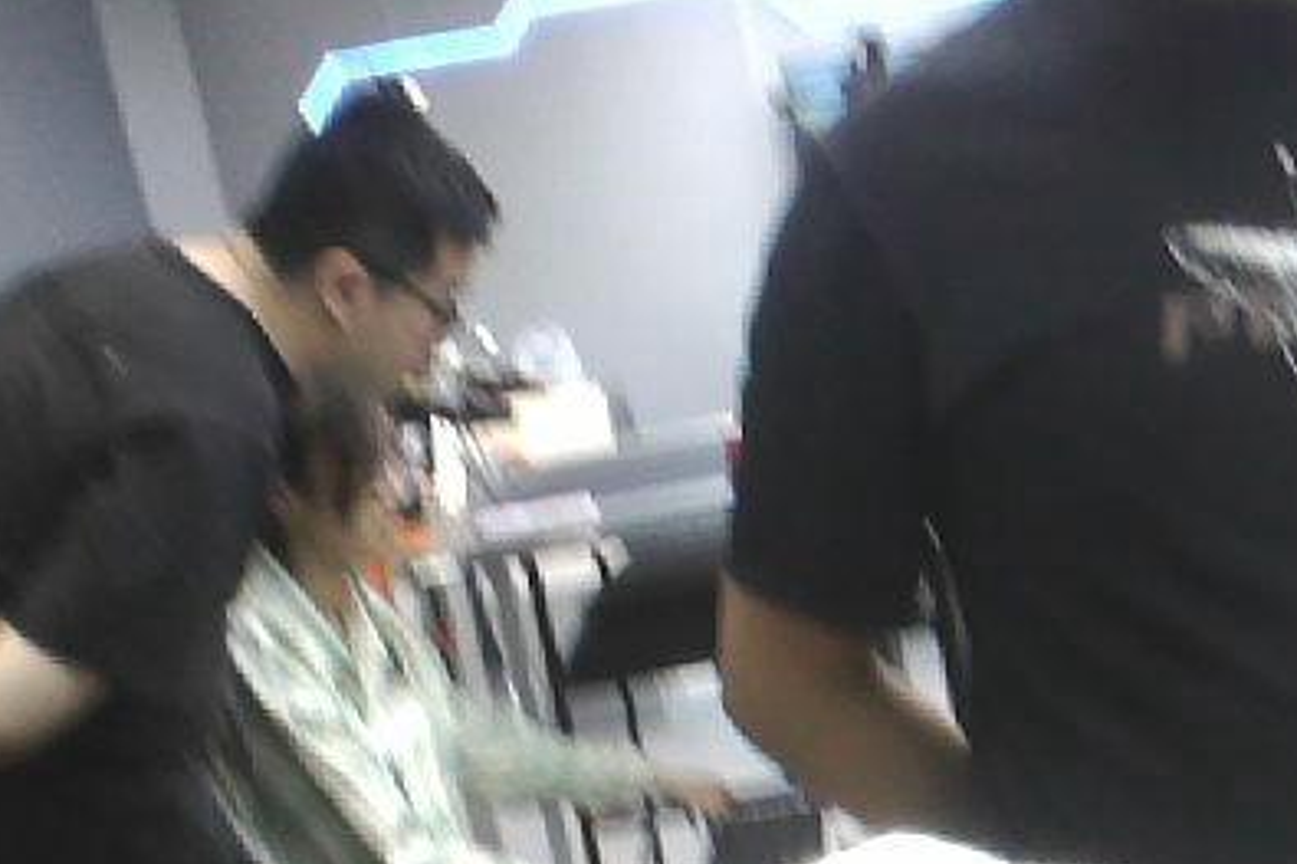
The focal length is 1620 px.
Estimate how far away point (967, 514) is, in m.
0.657
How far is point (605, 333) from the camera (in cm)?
428.8
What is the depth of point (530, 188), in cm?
423.7
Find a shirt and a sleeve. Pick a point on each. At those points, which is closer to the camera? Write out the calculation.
Shirt: pixel (349, 753), depth ≈ 138.8 cm
Sleeve: pixel (825, 540), depth ≈ 68.7 cm
Compare the depths: 68.7 < 138.8
Answer: sleeve
